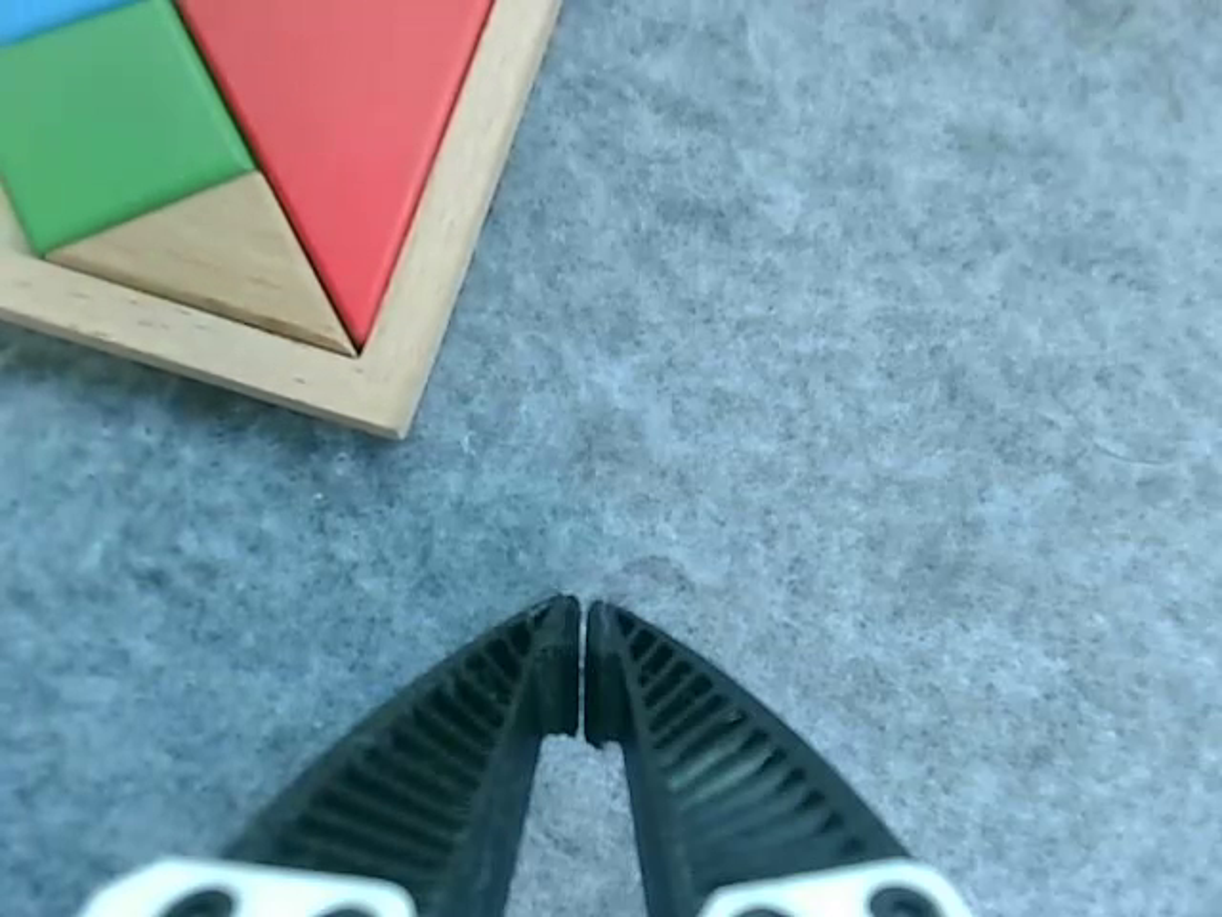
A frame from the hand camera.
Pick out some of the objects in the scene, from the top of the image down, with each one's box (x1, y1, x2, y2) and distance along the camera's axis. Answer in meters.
1. green block: [0, 0, 254, 254]; 0.135 m
2. red triangle block: [179, 0, 493, 344]; 0.141 m
3. wooden puzzle tray: [0, 0, 559, 437]; 0.137 m
4. natural wood triangle block: [48, 172, 355, 355]; 0.134 m
5. natural wood triangle block: [0, 185, 29, 254]; 0.131 m

